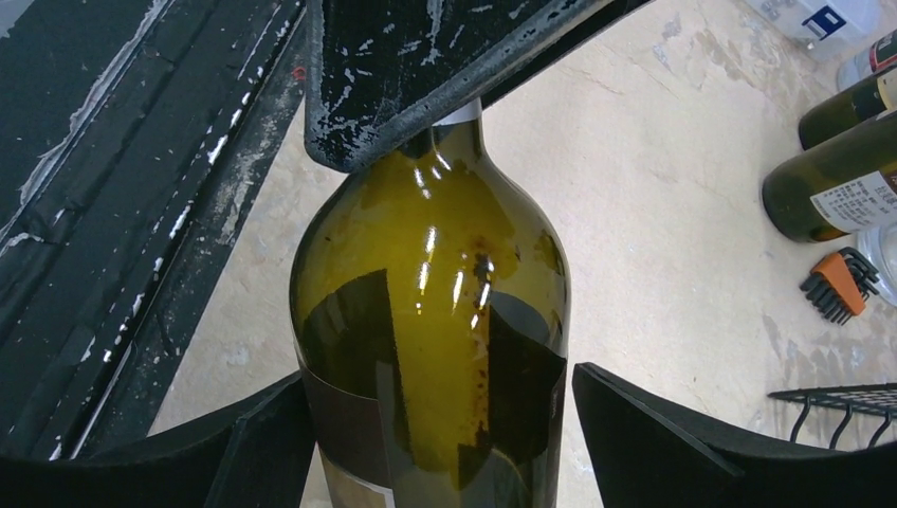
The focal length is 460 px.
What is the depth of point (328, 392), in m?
0.105
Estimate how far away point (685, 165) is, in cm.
36.8
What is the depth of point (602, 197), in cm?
33.0
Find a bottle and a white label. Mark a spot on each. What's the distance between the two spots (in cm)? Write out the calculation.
Bottle: at (431, 283), depth: about 9.3 cm
White label: at (858, 205), depth: about 32.4 cm
Offset across the image: about 29.5 cm
Depth offset = 32.4 - 9.3 = 23.1 cm
Straight-line distance = sqrt(offset across the image^2 + depth offset^2) = sqrt(29.5^2 + 23.1^2) = 37.5 cm
